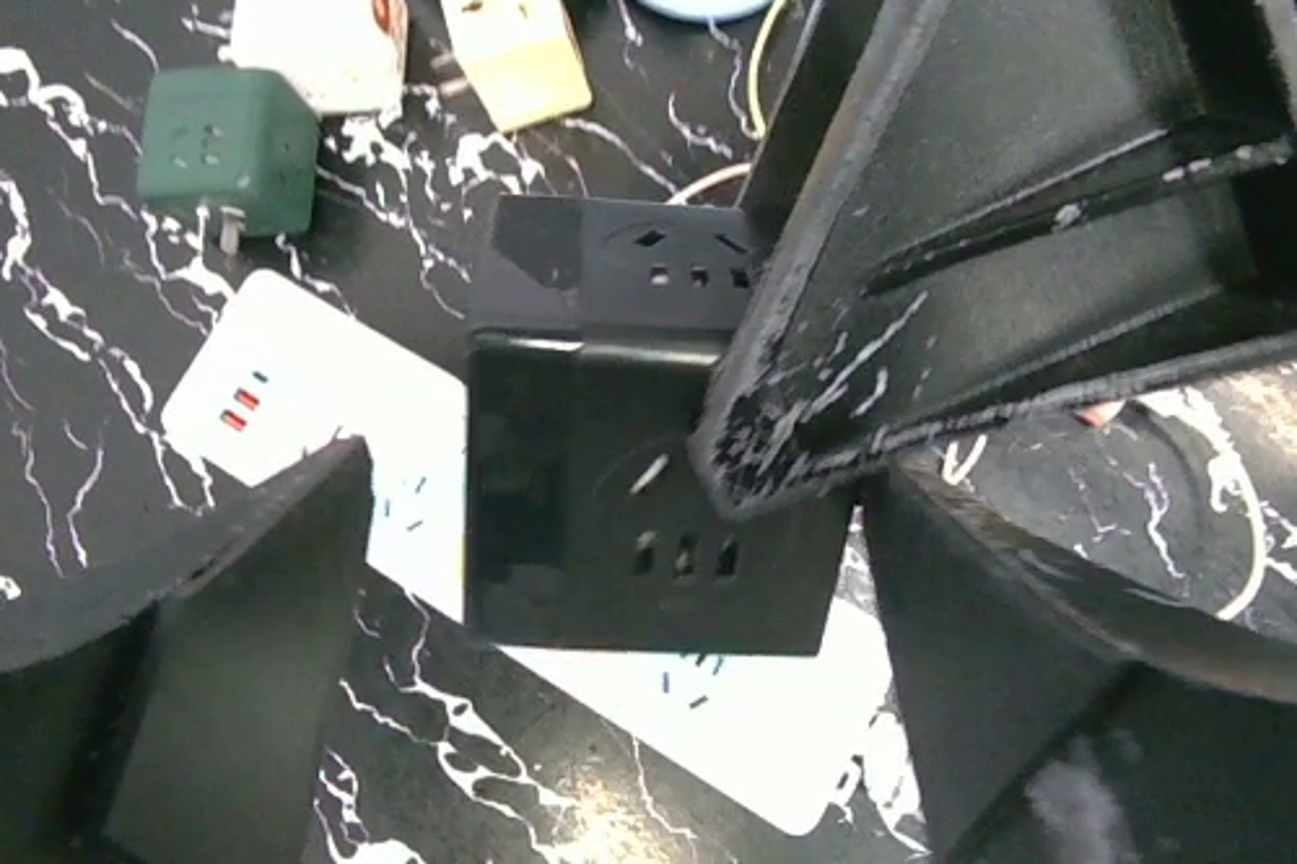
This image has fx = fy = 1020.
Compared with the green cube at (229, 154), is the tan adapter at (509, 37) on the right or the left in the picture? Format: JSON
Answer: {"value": "right"}
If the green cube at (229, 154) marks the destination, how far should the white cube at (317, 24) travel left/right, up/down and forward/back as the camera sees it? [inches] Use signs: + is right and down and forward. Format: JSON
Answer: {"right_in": -1.3, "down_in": 2.2, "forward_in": -0.4}
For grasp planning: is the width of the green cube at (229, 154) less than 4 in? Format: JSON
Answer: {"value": true}
